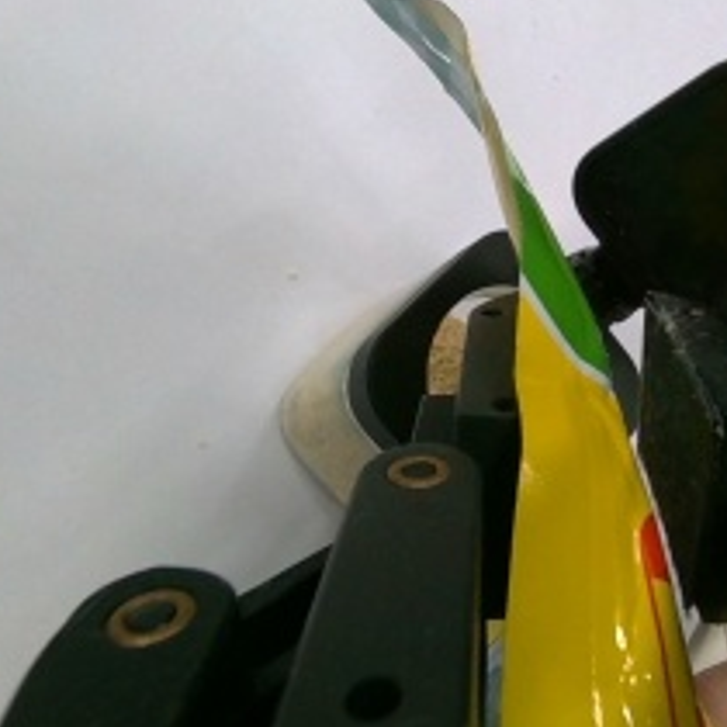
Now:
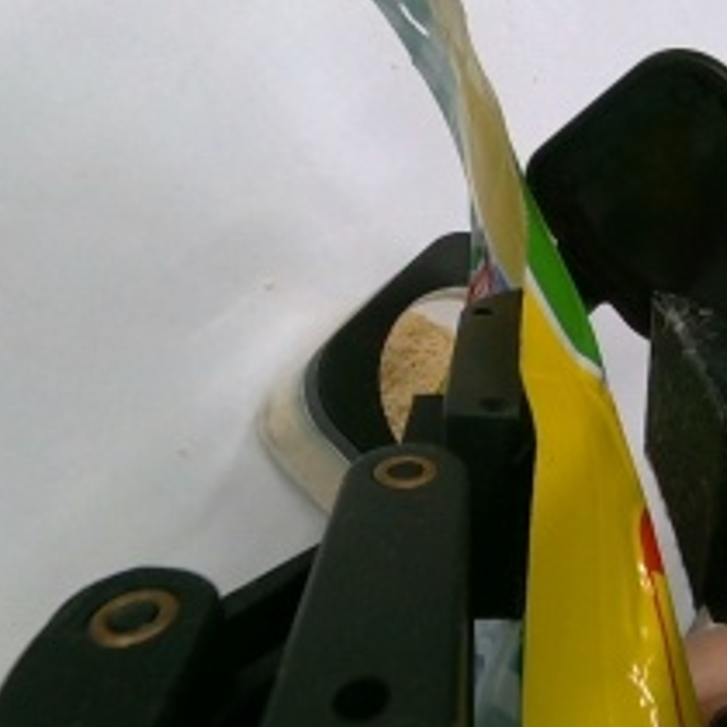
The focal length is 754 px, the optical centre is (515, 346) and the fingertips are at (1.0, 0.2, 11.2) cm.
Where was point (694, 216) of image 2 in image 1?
out of view
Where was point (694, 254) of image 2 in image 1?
out of view
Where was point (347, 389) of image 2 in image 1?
[398, 386]
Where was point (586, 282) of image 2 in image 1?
[624, 285]
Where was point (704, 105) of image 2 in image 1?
out of view
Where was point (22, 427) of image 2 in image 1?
[40, 413]
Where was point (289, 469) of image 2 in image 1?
[310, 464]
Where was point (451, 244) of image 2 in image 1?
[495, 242]
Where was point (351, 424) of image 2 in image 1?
[398, 420]
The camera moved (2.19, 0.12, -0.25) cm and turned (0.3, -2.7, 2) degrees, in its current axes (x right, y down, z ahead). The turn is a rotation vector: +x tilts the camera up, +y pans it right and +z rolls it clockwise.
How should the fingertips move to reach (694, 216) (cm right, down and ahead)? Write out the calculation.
Same point in image 1: out of view, so can't triangulate
Depth by eye ≈ 19.3 cm
Right of the camera = (x - centre x) · depth / focal length = (694 - 515) · 19.3 / 754 = 4.6 cm
Down from the camera = (y - centre y) · depth / focal length = (216 - 346) · 19.3 / 754 = -3.3 cm
From the fingertips = (right, down, depth) - fingertips = (4.6, -3.3, 19.3) - (1.0, 0.2, 11.2) = (3.6, -3.5, 8.1) cm
Between the fingers? no
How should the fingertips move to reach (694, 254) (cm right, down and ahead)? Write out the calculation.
Same point in image 1: out of view, so can't triangulate
Depth by eye ≈ 19.9 cm
Right of the camera = (x - centre x) · depth / focal length = (694 - 515) · 19.9 / 754 = 4.7 cm
Down from the camera = (y - centre y) · depth / focal length = (254 - 346) · 19.9 / 754 = -2.4 cm
From the fingertips = (right, down, depth) - fingertips = (4.7, -2.4, 19.9) - (1.0, 0.2, 11.2) = (3.7, -2.6, 8.7) cm
Between the fingers? no
